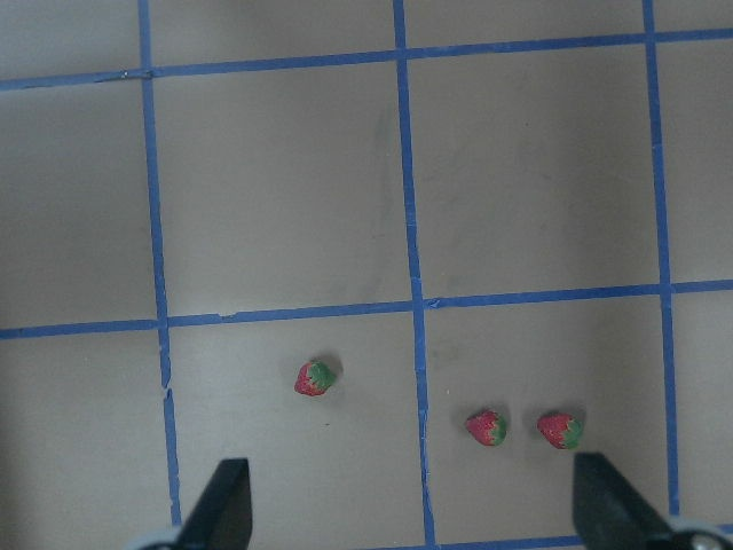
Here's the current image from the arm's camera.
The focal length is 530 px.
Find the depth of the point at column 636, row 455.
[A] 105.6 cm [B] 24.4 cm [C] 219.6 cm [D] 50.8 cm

[D]

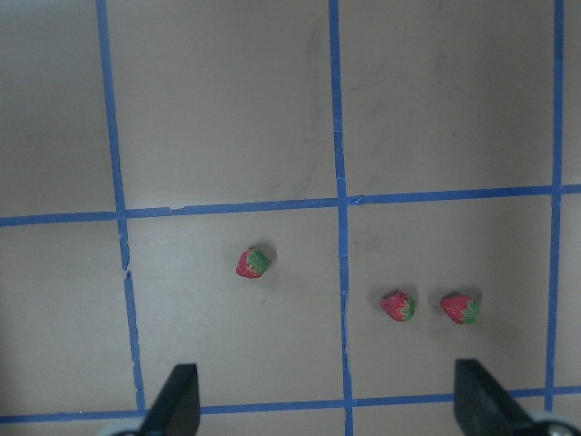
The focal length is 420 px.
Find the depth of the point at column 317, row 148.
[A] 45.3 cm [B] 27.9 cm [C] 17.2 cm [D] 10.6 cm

[A]

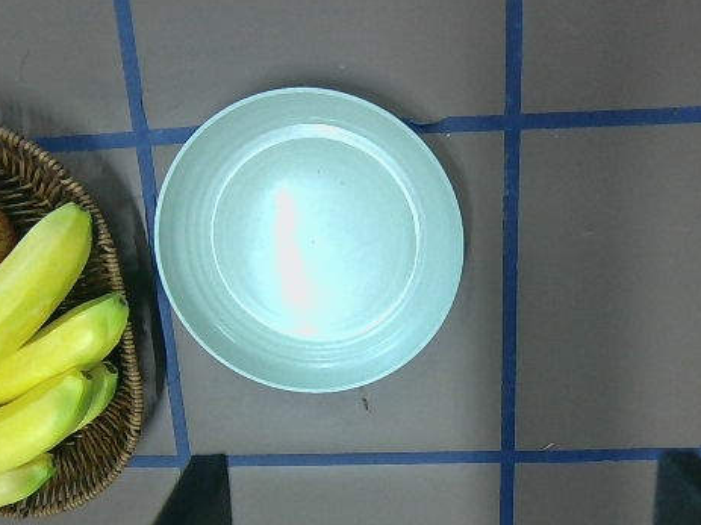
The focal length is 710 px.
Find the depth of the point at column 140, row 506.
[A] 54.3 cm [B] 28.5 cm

[A]

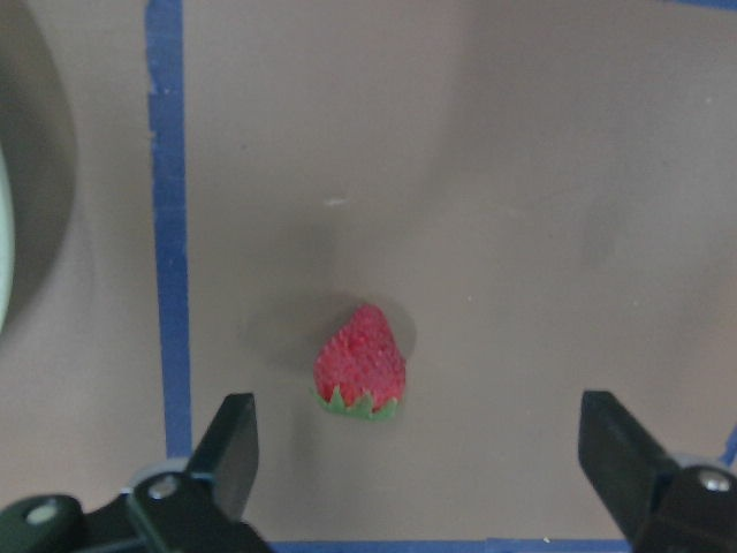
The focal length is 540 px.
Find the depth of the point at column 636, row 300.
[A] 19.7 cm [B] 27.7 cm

[A]

